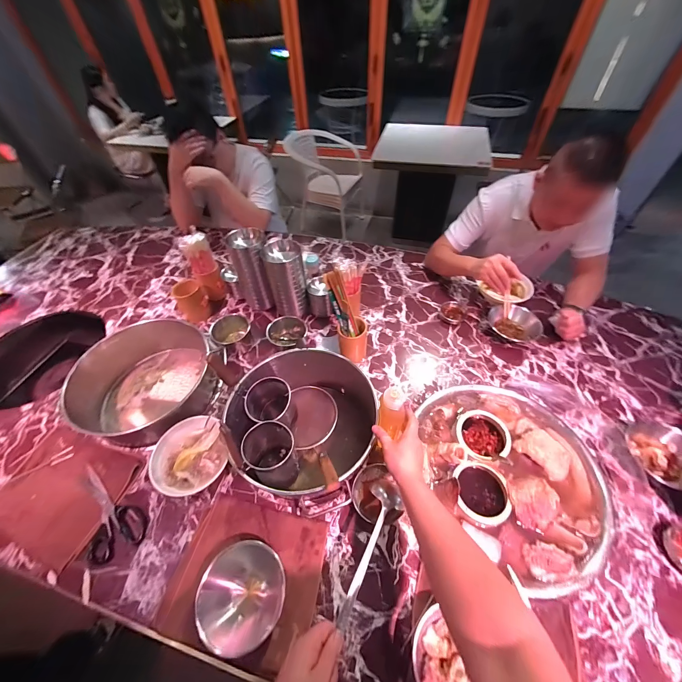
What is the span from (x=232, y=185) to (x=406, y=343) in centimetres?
103.9

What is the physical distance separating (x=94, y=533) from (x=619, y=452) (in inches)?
47.16

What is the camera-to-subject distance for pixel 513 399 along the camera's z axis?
77.9 centimetres

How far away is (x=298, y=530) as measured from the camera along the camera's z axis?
24.02 inches

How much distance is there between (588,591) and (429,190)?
244.9 cm

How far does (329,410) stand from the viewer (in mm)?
852

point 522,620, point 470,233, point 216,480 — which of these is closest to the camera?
point 522,620

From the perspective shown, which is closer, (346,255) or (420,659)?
(420,659)

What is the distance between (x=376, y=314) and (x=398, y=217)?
70.95 inches

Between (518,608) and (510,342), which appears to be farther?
(510,342)

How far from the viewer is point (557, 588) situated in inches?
21.10

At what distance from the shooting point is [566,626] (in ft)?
1.68

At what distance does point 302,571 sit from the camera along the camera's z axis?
57.1 centimetres

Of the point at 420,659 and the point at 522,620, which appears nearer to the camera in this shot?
the point at 522,620

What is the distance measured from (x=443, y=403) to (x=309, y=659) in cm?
56.3

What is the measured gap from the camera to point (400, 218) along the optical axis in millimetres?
2490

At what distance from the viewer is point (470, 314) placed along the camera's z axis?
3.247ft

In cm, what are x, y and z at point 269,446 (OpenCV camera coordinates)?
(-18.7, 27.8, 77.0)

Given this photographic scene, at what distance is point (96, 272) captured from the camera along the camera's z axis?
122.2 centimetres

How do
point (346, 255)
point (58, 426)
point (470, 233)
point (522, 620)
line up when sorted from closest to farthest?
point (522, 620), point (58, 426), point (470, 233), point (346, 255)

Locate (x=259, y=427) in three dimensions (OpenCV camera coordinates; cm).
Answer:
(-19.7, 20.7, 70.4)

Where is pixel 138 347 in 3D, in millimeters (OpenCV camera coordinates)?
(-633, 20, 916)

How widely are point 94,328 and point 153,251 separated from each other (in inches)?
16.48
